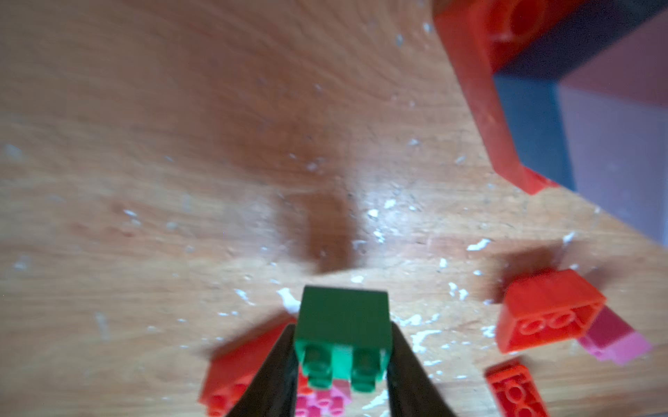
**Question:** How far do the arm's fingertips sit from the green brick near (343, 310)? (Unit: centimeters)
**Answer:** 1.5

